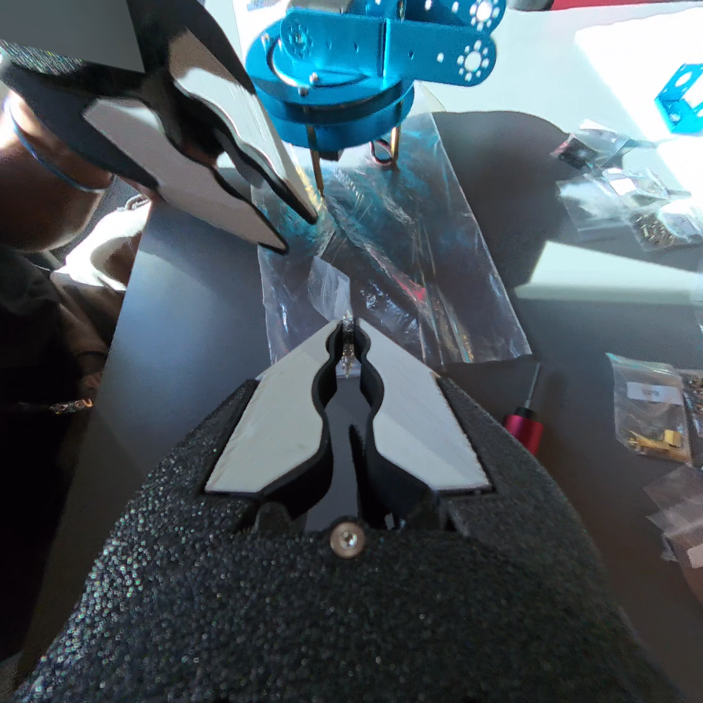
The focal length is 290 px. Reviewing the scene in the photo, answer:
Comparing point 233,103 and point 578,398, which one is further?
point 578,398

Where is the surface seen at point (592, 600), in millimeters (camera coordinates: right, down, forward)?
(39, 40, 47)

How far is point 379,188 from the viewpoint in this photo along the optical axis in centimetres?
25.5

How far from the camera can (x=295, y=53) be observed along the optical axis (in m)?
0.187

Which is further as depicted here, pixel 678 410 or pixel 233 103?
pixel 678 410

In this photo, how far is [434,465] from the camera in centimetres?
6.8

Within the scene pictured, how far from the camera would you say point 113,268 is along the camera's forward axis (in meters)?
0.429

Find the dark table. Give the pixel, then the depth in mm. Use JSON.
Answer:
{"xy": [182, 342], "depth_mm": 215}

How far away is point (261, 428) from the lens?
78 mm

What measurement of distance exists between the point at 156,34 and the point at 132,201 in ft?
1.653

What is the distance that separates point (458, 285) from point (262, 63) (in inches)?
8.00

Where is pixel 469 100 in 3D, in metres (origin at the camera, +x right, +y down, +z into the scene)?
(0.114, -0.244, 0.287)

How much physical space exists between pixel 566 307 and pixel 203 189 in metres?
0.233

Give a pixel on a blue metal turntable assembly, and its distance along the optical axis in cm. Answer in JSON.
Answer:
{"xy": [342, 76], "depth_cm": 19.0}

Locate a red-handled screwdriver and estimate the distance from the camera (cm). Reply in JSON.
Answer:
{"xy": [523, 430], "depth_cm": 16.2}

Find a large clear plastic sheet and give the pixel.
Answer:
[410, 274]

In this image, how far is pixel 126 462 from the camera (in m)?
0.187

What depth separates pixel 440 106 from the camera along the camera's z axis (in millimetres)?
285

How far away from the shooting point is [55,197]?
27.2cm

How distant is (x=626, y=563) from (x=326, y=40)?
33.4 centimetres

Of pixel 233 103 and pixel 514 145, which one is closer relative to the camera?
pixel 233 103
